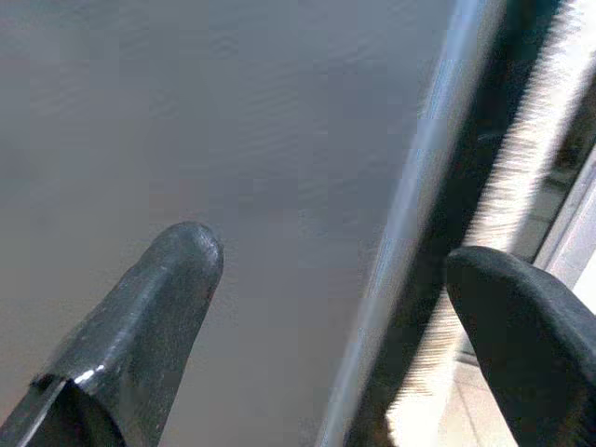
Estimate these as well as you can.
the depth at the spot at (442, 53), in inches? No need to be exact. From the lens, the spot at (442, 53) is about 4 inches away.
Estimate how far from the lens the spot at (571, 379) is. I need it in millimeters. The distance between the lens and the spot at (571, 379) is 59 millimeters.
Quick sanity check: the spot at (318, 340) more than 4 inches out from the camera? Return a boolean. True
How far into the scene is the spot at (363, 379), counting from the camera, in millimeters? The z-distance from the camera to the spot at (363, 379) is 144 millimeters.
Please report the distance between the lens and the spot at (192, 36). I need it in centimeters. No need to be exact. Along the camera's viewing axis, the spot at (192, 36) is 11 centimeters out.
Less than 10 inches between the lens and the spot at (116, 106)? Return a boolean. True
